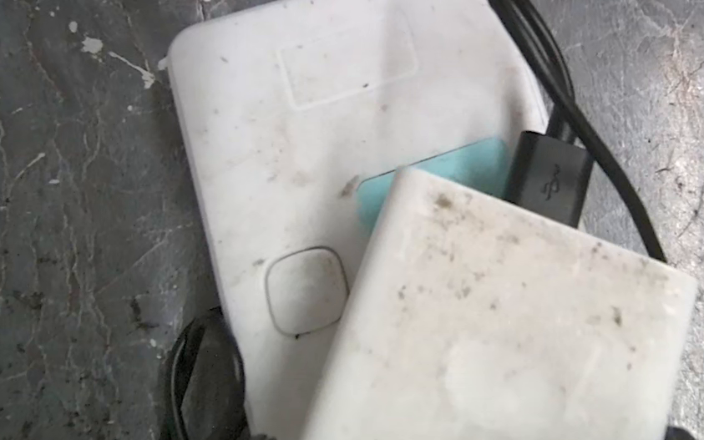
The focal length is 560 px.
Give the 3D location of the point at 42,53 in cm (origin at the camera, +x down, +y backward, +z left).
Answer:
(-4.4, -17.0, 8.2)

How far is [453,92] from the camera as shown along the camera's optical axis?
0.121m

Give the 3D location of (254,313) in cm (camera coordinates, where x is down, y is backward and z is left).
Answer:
(1.7, -12.5, 1.8)

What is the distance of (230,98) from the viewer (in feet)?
0.421

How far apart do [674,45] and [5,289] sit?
188mm

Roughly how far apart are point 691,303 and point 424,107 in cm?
6.5

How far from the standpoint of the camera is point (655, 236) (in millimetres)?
128

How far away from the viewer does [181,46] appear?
13.1cm

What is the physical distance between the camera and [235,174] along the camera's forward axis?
0.416ft

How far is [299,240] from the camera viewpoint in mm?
124

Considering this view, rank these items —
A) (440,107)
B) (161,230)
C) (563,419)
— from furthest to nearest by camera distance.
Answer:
(161,230)
(440,107)
(563,419)

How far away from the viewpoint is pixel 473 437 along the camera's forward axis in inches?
3.30

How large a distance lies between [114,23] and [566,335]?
0.145 m

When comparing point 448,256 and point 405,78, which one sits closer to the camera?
point 448,256

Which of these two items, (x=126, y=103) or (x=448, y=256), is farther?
(x=126, y=103)

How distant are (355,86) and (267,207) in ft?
0.100

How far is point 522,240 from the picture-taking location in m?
0.085
